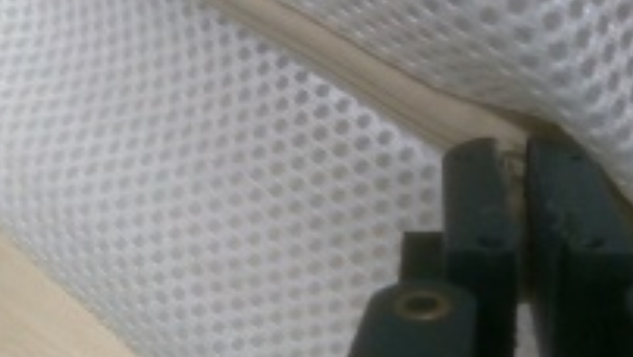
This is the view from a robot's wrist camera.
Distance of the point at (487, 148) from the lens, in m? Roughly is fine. 0.10
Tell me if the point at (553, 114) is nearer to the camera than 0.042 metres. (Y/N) N.
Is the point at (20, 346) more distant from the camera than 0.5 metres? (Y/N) N.
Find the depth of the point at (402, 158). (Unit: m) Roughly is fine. 0.12
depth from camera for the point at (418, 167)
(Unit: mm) 115
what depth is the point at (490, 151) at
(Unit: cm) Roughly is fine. 10
